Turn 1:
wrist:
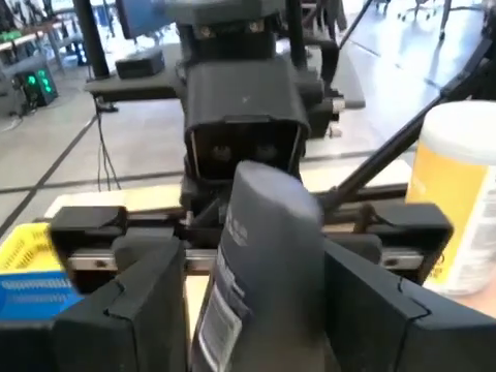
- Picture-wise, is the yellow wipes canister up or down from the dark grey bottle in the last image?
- Up
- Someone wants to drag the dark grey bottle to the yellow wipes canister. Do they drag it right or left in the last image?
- Right
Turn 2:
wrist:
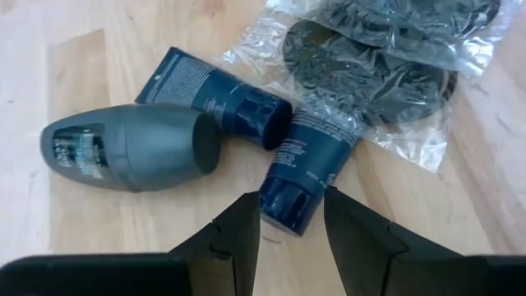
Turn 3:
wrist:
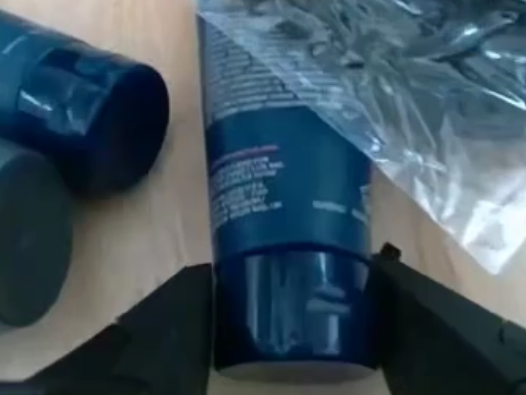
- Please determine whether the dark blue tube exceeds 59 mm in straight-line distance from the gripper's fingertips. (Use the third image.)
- No
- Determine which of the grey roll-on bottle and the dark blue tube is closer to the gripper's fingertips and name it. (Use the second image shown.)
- The dark blue tube
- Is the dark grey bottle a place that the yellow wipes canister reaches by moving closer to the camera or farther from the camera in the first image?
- Closer
